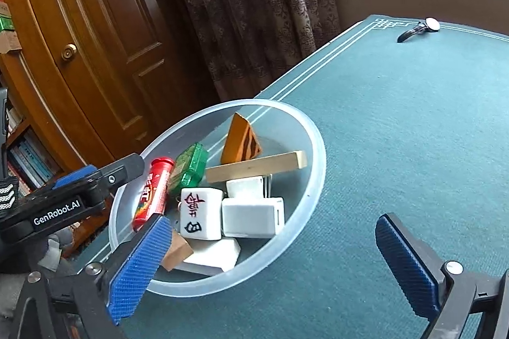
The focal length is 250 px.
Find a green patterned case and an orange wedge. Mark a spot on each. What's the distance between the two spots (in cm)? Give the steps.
Green patterned case: at (190, 168), depth ~ 23.2 cm
Orange wedge: at (240, 143), depth ~ 24.5 cm
Offset in the image plane ~ 5.2 cm
Depth offset = 24.5 - 23.2 = 1.3 cm
Distance = sqrt(offset in the image plane**2 + depth offset**2) = sqrt(5.2**2 + 1.3**2) = 5.4 cm
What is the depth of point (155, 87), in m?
1.047
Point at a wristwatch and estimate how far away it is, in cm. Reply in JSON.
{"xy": [420, 27], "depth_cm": 36.8}
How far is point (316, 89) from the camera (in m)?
0.334
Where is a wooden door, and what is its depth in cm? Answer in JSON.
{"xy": [83, 19], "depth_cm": 70.6}
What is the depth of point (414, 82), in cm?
28.0
